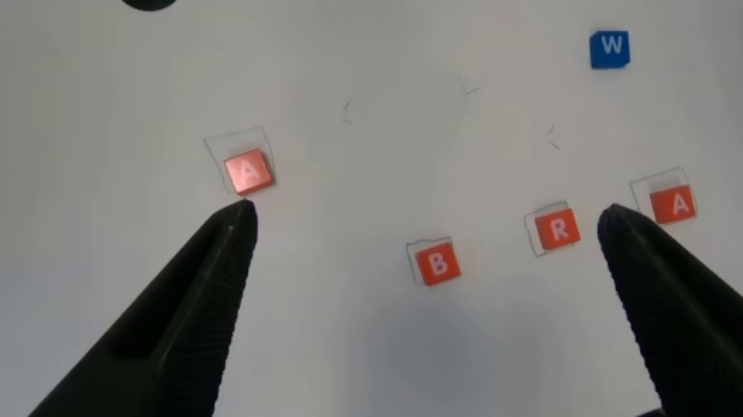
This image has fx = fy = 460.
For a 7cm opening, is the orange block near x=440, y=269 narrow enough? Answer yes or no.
Yes.
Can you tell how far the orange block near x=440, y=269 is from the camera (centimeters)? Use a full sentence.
Relative to the camera, the orange block near x=440, y=269 sits at a depth of 37.9cm.
